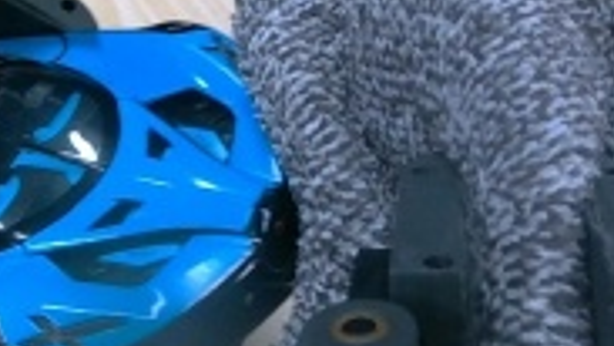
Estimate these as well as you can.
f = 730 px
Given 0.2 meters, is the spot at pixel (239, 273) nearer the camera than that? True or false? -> True.
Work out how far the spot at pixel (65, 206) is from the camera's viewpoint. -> Estimated at 13.0 centimeters.
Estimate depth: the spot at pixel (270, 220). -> Somewhere near 10.8 centimeters.
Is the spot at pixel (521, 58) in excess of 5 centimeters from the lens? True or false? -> True.
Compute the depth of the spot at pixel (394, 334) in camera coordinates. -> It's about 7.0 centimeters away.
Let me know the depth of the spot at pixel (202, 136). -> About 12.0 centimeters from the camera.
